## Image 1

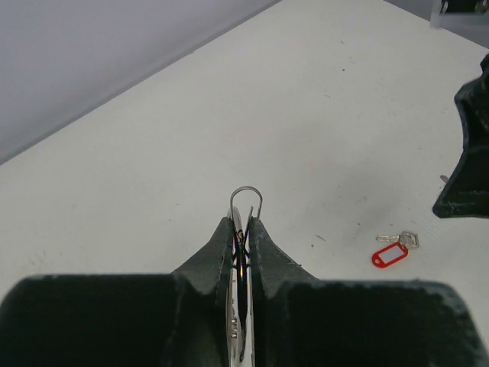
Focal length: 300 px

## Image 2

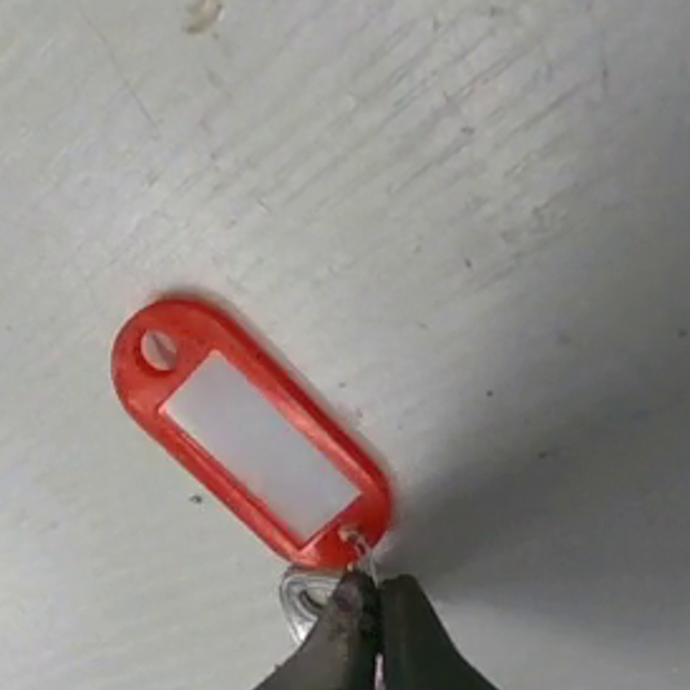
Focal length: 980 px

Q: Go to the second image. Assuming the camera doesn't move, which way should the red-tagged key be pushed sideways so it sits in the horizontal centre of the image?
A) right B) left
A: A)
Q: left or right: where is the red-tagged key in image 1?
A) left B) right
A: B)
